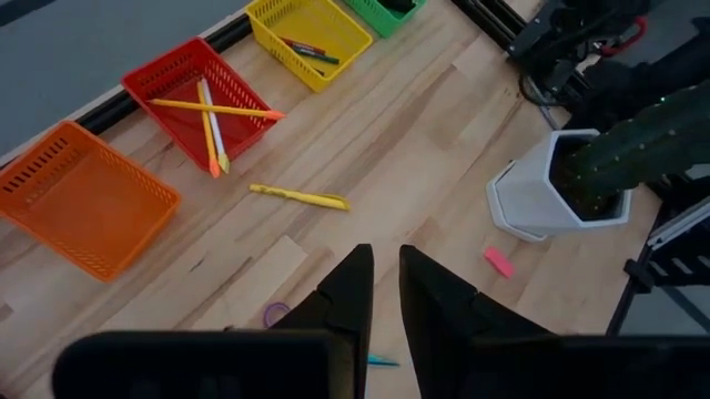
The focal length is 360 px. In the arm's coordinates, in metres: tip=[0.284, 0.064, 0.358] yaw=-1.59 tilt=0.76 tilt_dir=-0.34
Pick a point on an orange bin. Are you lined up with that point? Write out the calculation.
Orange bin: pixel (84, 200)
Spot straight below the gripper: (279, 320)
Gap right in the picture: about -0.235 m
Gap up in the picture: about 0.130 m
Picture right, in the arm's axes = (cos(yaw), sin(yaw)) = (cos(-1.59), sin(-1.59)) = (-0.019, -1.000)
Picture up, in the arm's axes = (-sin(yaw), cos(yaw)) = (1.000, -0.019)
Move = gap right * picture right + gap up * picture up = -0.235 * (-0.019, -1.000) + 0.130 * (1.000, -0.019) = (0.134, 0.233) m
Target = tip + move = (0.284, 0.064) + (0.134, 0.233) = (0.418, 0.297) m
Length of the move = sqrt(0.134^2 + 0.233^2) = 0.269 m
Lined up (within 0.02 m)? 0.269 >= 0.02, so no
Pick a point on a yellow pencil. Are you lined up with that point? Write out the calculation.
Yellow pencil: pixel (270, 114)
Spot straight below the gripper: (279, 320)
Gap right in the picture: about -0.037 m
Gap up in the picture: about 0.236 m
Picture right, in the arm's axes = (cos(yaw), sin(yaw)) = (cos(-1.59), sin(-1.59)) = (-0.019, -1.000)
Picture up, in the arm's axes = (-sin(yaw), cos(yaw)) = (1.000, -0.019)
Move = gap right * picture right + gap up * picture up = -0.037 * (-0.019, -1.000) + 0.236 * (1.000, -0.019) = (0.237, 0.033) m
Target = tip + move = (0.284, 0.064) + (0.237, 0.033) = (0.521, 0.097) m
Length of the move = sqrt(0.237^2 + 0.033^2) = 0.239 m
Lined up (within 0.02 m)? 0.239 >= 0.02, so no
